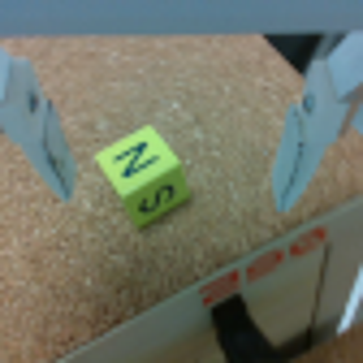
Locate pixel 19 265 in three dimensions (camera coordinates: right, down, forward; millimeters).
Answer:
(-89, 45, 247)

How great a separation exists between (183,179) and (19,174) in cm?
11.3

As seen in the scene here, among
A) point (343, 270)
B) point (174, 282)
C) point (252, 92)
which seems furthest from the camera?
point (343, 270)

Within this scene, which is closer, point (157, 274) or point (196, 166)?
point (157, 274)

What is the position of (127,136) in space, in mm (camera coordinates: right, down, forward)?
(-37, -29, 287)

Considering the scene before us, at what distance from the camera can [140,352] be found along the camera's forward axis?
0.261m

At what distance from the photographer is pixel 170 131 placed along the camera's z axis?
0.283 meters

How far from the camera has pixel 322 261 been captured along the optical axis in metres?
0.287

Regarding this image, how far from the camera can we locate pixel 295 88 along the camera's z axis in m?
0.285

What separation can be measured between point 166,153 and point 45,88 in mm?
144

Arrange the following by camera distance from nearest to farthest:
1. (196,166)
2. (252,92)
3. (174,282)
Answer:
(174,282)
(196,166)
(252,92)

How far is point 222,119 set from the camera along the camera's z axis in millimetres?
281

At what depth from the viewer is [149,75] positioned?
1.037 ft

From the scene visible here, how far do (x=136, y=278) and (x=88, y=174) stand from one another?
0.250 feet

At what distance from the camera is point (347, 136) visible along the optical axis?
25.8 centimetres

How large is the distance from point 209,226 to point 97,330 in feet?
0.248

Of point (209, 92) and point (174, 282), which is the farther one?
point (209, 92)

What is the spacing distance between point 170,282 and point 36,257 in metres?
0.077

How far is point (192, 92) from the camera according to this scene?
11.78 inches

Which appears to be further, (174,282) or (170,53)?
(170,53)

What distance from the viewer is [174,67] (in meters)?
0.317

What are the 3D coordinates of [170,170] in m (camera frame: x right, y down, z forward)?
(-0.007, -0.006, 0.225)

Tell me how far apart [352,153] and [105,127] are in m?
0.151
